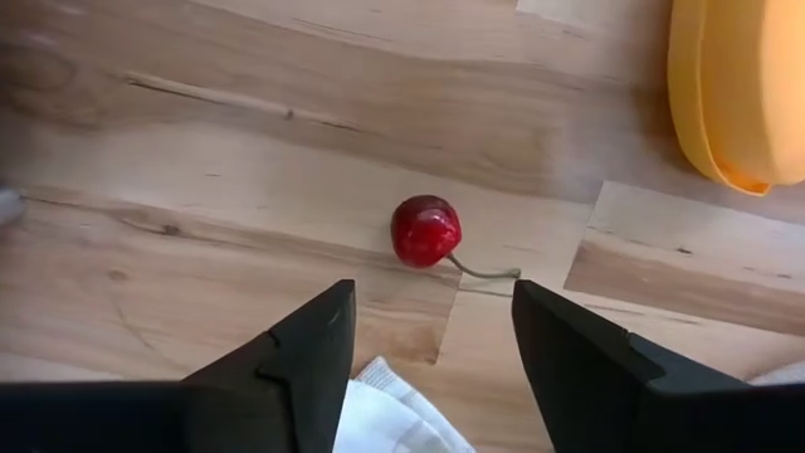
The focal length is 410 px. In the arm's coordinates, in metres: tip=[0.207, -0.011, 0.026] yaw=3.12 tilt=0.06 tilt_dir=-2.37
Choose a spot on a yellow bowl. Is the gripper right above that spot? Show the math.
Yellow bowl: pixel (736, 88)
Spot straight below the gripper: (432, 260)
Error right in the picture ≈ 0.081 m
Error up in the picture ≈ 0.055 m
Picture right, in the arm's axes = (cos(yaw), sin(yaw)) = (cos(3.12), sin(3.12)) = (-1.000, 0.022)
Picture up, in the arm's axes = (-sin(yaw), cos(yaw)) = (-0.022, -1.000)
Move = error right × picture right + error up × picture up = 0.081 × (-1.000, 0.022) + 0.055 × (-0.022, -1.000) = (-0.082, -0.053) m
Goal = tip + move = (0.207, -0.011) + (-0.082, -0.053) = (0.125, -0.064) m
Length of the move = √((-0.082)² + (-0.053)²) = 0.098 m
Lined up (within 0.02 m)? 0.098 ≥ 0.02, so no
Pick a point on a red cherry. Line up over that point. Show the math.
Red cherry: pixel (427, 229)
Spot straight below the gripper: (432, 260)
Error right in the picture ≈ -0.002 m
Error up in the picture ≈ 0.011 m
Picture right, in the arm's axes = (cos(yaw), sin(yaw)) = (cos(3.12), sin(3.12)) = (-1.000, 0.022)
Picture up, in the arm's axes = (-sin(yaw), cos(yaw)) = (-0.022, -1.000)
Move = error right × picture right + error up × picture up = -0.002 × (-1.000, 0.022) + 0.011 × (-0.022, -1.000) = (0.002, -0.011) m
Goal = tip + move = (0.207, -0.011) + (0.002, -0.011) = (0.209, -0.022) m
Length of the move = √(0.002² + (-0.011)²) = 0.011 m
Lined up before the move (within 0.02 m)? 0.011 < 0.02, so yes
